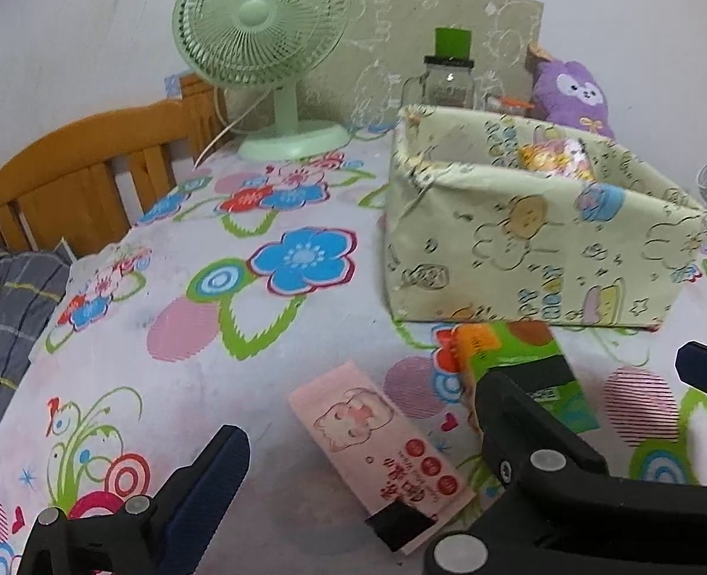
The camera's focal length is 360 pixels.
**How far from the camera would you say the spot at x=581, y=358 is? Give it in cm. Roughly is fine.**
The depth is 18 cm.

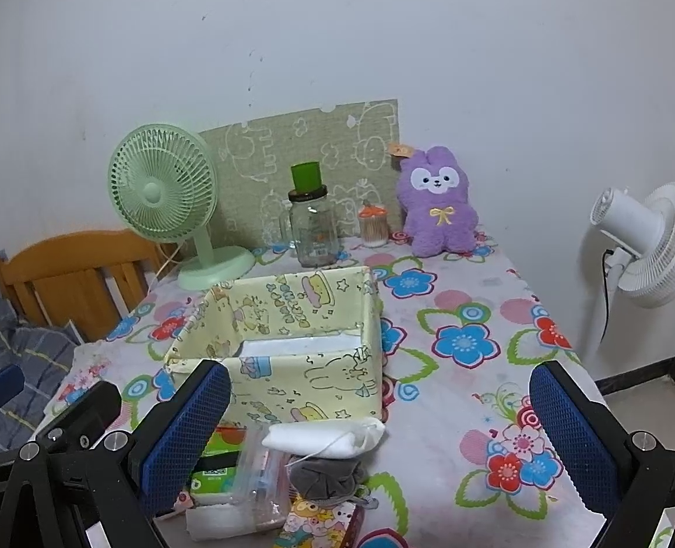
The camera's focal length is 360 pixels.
**How far from the camera would you say the spot at x=501, y=156 is? Give it in cm. Roughly is fine.**
The depth is 68 cm.

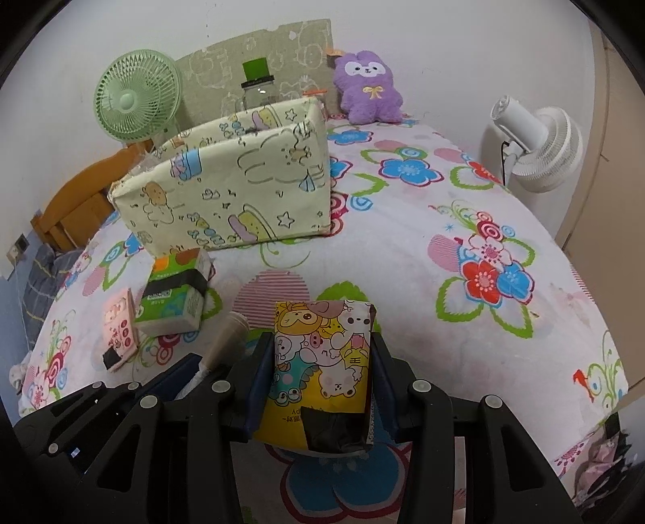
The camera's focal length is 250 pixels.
**How far from the camera would you say the spot at x=113, y=309 is? Give it in cm. Roughly is fine.**
The depth is 18 cm.

